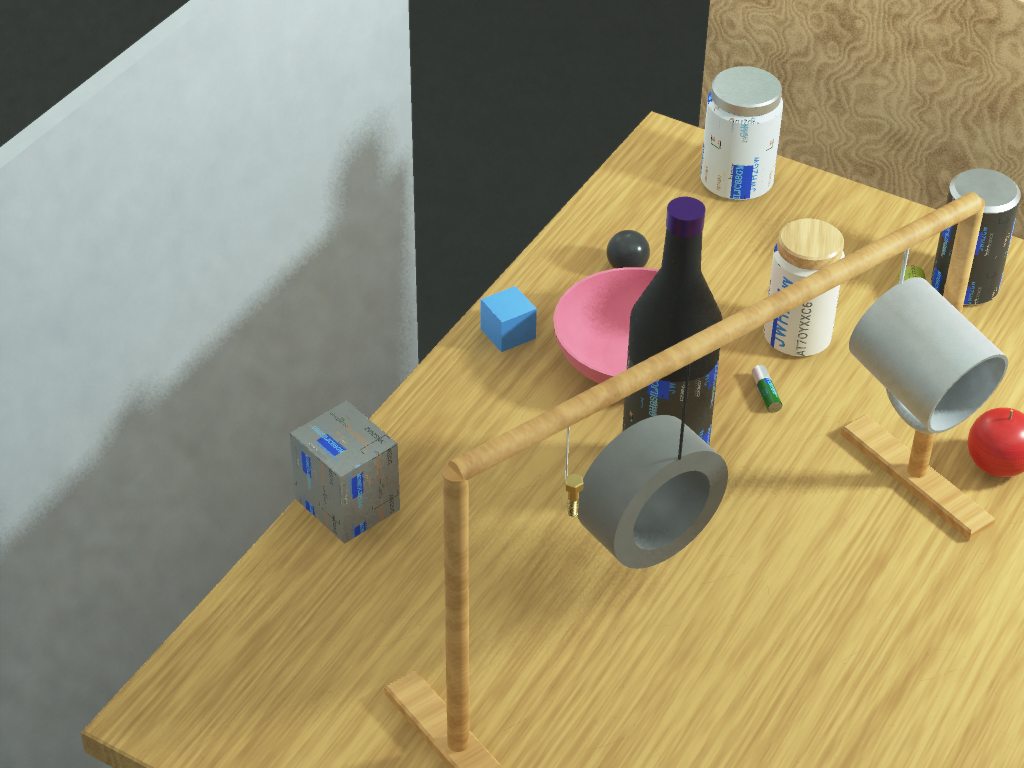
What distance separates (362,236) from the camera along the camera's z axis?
241.4 centimetres

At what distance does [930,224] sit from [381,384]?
3.830 ft

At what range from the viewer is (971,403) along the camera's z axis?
161.2 cm

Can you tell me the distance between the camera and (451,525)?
4.569 ft

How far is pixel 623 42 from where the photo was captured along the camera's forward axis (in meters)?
3.59

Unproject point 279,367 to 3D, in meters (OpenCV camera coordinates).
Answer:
(-0.268, -0.019, 2.350)

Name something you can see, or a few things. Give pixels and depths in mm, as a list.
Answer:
- mug (927,356): 1555 mm
- box (345,471): 1687 mm

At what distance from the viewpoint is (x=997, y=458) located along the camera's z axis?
177.1 centimetres

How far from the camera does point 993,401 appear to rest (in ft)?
6.16

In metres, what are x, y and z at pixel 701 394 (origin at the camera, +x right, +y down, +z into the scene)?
(0.157, 0.009, 1.691)

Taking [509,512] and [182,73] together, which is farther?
[182,73]

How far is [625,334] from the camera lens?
6.336 ft

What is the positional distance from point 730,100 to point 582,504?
599 mm

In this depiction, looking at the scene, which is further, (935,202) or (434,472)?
(935,202)

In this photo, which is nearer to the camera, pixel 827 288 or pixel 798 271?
pixel 827 288

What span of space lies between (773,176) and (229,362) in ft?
2.06

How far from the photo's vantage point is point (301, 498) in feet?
5.79

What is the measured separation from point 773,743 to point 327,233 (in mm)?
964
